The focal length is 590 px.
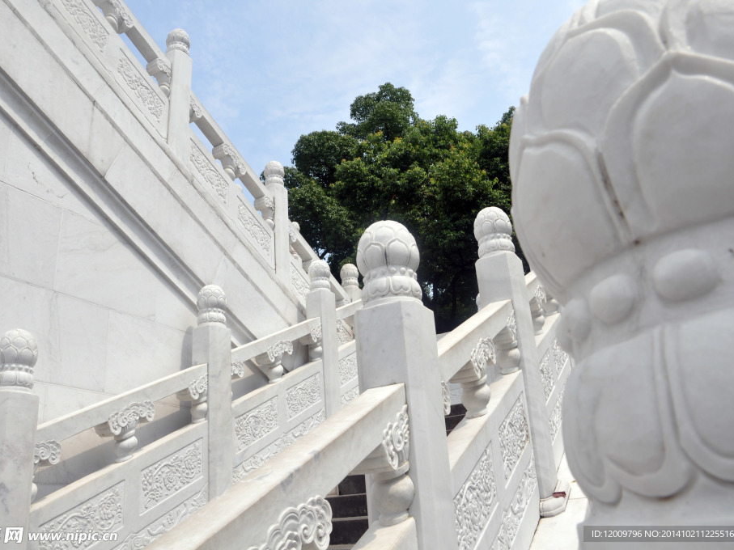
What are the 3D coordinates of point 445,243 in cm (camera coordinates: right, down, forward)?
(223, -91, 1688)

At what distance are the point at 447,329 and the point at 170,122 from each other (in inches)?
529

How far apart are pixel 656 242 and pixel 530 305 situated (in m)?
3.82

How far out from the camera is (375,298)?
2.81 metres

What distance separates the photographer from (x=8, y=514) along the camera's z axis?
3.35 m

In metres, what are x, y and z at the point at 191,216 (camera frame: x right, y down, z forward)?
(-1.87, -0.62, 6.29)

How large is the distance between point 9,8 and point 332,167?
703 inches

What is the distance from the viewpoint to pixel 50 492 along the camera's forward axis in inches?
169

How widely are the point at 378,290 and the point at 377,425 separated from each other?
661 millimetres

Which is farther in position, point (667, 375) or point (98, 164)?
point (98, 164)

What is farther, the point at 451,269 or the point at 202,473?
the point at 451,269

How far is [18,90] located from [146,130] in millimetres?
1284

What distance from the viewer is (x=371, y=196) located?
1958 centimetres

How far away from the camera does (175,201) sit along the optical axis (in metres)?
6.18

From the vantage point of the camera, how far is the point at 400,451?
8.29 ft

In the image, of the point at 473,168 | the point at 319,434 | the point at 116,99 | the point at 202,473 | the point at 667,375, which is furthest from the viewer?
the point at 473,168

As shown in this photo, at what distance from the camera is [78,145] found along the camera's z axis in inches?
212

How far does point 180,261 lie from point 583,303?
5.45 metres

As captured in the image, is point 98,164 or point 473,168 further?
point 473,168

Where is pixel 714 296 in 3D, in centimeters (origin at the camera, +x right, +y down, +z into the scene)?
(59, 4, 102)

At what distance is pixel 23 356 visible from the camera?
366 centimetres

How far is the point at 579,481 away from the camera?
119cm

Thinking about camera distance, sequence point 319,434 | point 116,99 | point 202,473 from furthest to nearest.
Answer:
point 116,99
point 202,473
point 319,434
